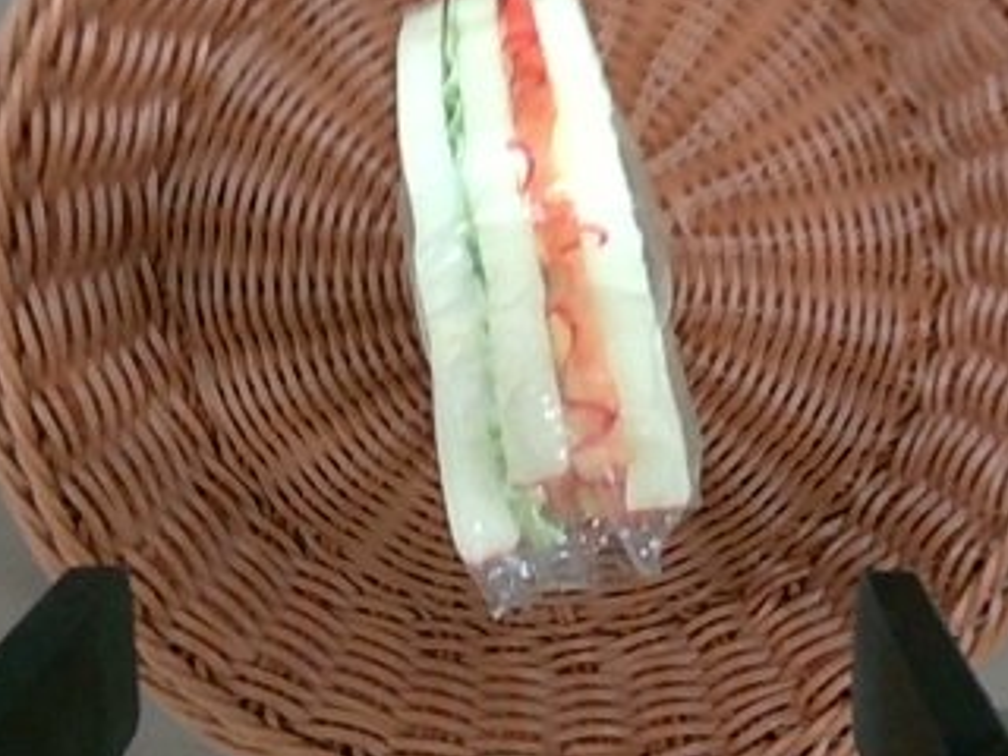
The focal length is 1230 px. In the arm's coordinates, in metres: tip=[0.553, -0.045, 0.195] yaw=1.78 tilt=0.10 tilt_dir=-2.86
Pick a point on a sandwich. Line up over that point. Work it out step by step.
Sandwich: pixel (540, 294)
Where the gripper would land: (531, 447)
Gap right in the image ~ 0.002 m
Gap up in the image ~ 0.028 m
Image right, in the arm's axes = (cos(yaw), sin(yaw)) = (cos(1.78), sin(1.78)) = (-0.208, 0.978)
Image up, in the arm's axes = (-sin(yaw), cos(yaw)) = (-0.978, -0.208)
Move = gap right * image right + gap up * image up = 0.002 * (-0.208, 0.978) + 0.028 * (-0.978, -0.208) = (-0.028, -0.004) m
Goal = tip + move = (0.553, -0.045) + (-0.028, -0.004) = (0.525, -0.049) m
Distance to move = sqrt((-0.028)**2 + (-0.004)**2) = 0.028 m
Lined up to begin with (within 0.02 m)? 0.028 >= 0.02, so no
